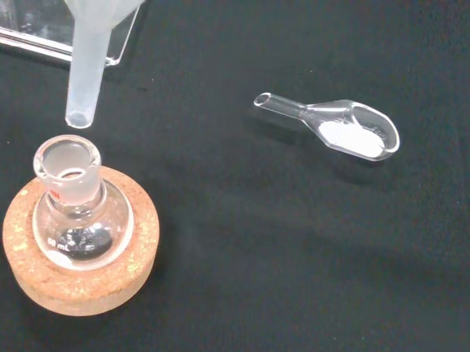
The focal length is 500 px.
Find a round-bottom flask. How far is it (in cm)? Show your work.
Position in the image: (83, 216)
Endpoints: (38, 202), (128, 202)
Size in pixels = 128 - 38 = 90 px
Actual size ~ 5.3 cm
Distance from the camera = focal length * actual size / size in pixels = 500 * 5.3 / 90 = 29.4 cm
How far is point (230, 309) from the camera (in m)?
0.340
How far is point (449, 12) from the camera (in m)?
0.546
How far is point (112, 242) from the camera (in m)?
0.304
